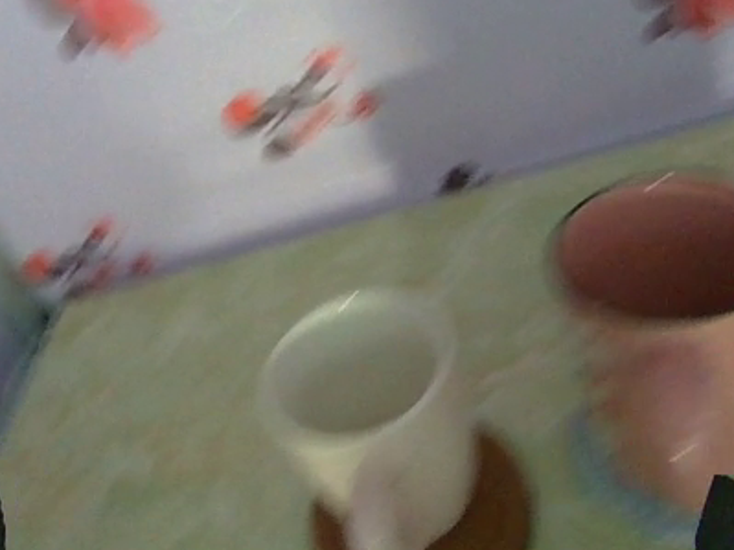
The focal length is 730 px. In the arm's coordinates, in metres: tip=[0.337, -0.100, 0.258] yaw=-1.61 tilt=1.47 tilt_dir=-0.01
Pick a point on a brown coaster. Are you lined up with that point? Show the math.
Brown coaster: at (446, 549)
Where the gripper would land if lowered straight down: below the image
Error right in the image ≈ -0.026 m
Error up in the image ≈ 0.127 m
Image right, in the arm's axes = (cos(yaw), sin(yaw)) = (cos(-1.61), sin(-1.61)) = (-0.039, -0.999)
Image up, in the arm's axes = (-sin(yaw), cos(yaw)) = (0.999, -0.039)
Move = error right × image right + error up × image up = -0.026 × (-0.039, -0.999) + 0.127 × (0.999, -0.039) = (0.128, 0.021) m
Target = tip + move = (0.337, -0.100) + (0.128, 0.021) = (0.465, -0.079) m
Distance to move = √(0.128² + 0.021²) = 0.130 m
Lined up (within 0.02 m)? 0.130 ≥ 0.02, so no
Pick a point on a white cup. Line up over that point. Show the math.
White cup: at (365, 405)
Where the gripper would land if lowered straight down: below the image
Error right in the image ≈ -0.046 m
Error up in the image ≈ 0.166 m
Image right, in the arm's axes = (cos(yaw), sin(yaw)) = (cos(-1.61), sin(-1.61)) = (-0.039, -0.999)
Image up, in the arm's axes = (-sin(yaw), cos(yaw)) = (0.999, -0.039)
Move = error right × image right + error up × image up = -0.046 × (-0.039, -0.999) + 0.166 × (0.999, -0.039) = (0.168, 0.039) m
Target = tip + move = (0.337, -0.100) + (0.168, 0.039) = (0.505, -0.061) m
Distance to move = √(0.168² + 0.039²) = 0.172 m
Lined up before the move (within 0.02 m)? 0.172 ≥ 0.02, so no
